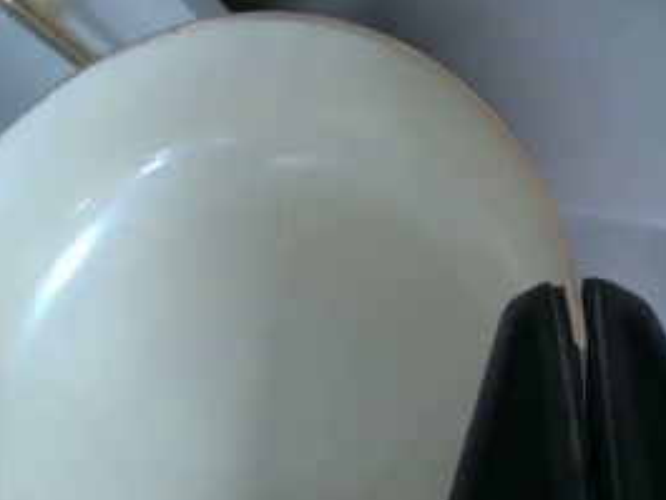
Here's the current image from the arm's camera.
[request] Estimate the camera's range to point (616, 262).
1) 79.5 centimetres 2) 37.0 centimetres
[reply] 1
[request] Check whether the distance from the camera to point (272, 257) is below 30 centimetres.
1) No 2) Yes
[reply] 2
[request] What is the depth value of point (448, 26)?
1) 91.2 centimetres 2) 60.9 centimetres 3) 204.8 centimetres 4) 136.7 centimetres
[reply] 2
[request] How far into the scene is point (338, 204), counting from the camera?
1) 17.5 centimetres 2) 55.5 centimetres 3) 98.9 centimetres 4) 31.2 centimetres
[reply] 1
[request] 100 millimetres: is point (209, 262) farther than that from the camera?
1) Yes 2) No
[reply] 1
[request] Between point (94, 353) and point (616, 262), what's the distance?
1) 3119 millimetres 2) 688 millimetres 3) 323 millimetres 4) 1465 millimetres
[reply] 2
